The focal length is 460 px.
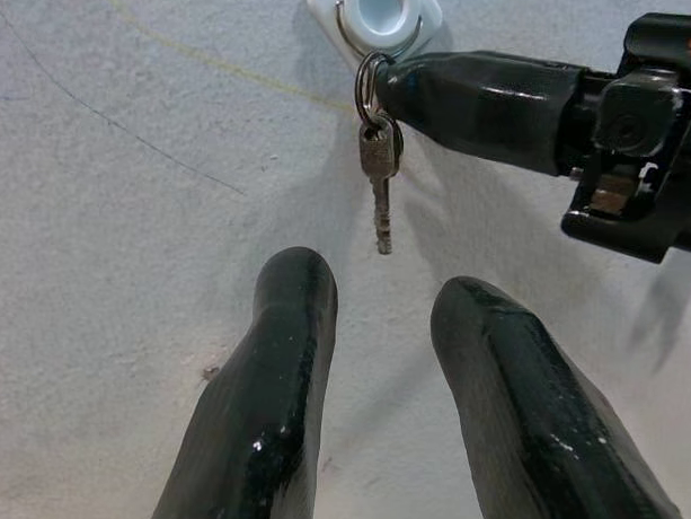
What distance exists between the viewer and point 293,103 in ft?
0.533

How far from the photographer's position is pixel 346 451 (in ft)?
0.744

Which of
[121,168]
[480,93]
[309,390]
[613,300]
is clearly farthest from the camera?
[613,300]

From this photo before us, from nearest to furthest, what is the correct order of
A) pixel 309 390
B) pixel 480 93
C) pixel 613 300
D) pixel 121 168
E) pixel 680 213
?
pixel 309 390, pixel 680 213, pixel 480 93, pixel 121 168, pixel 613 300

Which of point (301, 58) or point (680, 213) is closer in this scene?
point (680, 213)

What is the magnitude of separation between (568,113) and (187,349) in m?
0.160

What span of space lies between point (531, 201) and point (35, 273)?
19.9 cm

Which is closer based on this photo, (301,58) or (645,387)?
(301,58)

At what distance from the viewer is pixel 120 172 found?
0.158 metres

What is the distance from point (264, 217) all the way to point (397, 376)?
0.330 ft

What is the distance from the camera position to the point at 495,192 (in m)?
0.196

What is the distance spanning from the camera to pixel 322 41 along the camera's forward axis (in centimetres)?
15.7

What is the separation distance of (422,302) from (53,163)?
0.497ft

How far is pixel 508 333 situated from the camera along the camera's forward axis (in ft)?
0.232

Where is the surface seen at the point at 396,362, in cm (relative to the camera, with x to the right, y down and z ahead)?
(2.4, 4.9, 21.5)

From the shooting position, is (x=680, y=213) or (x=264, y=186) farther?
(x=264, y=186)

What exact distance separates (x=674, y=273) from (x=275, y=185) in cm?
21.4

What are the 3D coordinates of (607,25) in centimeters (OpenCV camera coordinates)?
(10.6, -9.5, 18.1)

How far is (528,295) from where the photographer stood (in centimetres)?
22.0

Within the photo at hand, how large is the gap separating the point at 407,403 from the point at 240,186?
0.133 metres

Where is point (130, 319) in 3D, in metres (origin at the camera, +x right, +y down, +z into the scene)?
(-0.083, 0.023, 0.177)

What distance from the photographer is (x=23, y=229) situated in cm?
15.7

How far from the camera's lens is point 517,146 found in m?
0.132
